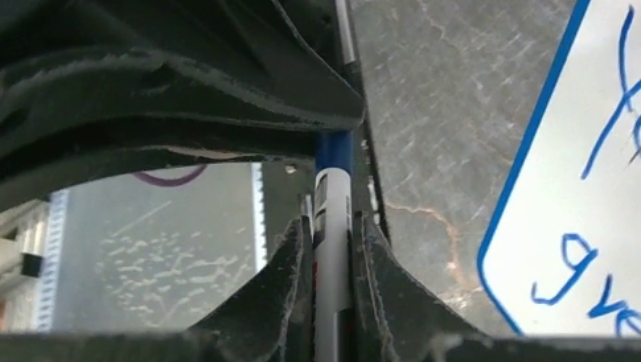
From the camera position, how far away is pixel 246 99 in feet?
0.452

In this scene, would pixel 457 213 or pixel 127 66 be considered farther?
pixel 457 213

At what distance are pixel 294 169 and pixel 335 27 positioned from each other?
139 mm

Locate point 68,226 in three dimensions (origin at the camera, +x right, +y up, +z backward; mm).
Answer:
(-321, -58, -742)

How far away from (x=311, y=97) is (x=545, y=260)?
0.182 meters

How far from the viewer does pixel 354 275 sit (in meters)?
0.104

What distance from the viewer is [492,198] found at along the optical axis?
15.04 inches

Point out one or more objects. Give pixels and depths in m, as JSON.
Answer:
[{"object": "white marker barrel", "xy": [327, 245], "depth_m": 0.120}]

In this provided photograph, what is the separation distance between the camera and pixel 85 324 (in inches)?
25.35

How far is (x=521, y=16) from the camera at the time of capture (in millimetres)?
412

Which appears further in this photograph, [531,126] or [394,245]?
[394,245]

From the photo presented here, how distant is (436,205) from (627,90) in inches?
8.03

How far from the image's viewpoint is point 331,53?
0.516 metres

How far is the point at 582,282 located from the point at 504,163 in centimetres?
13.6

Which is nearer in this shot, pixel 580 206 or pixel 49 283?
pixel 580 206

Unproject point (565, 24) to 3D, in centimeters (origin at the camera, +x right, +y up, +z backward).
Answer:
(17.1, 10.9, -38.7)

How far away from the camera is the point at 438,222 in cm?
40.3

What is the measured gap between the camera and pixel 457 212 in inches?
15.59
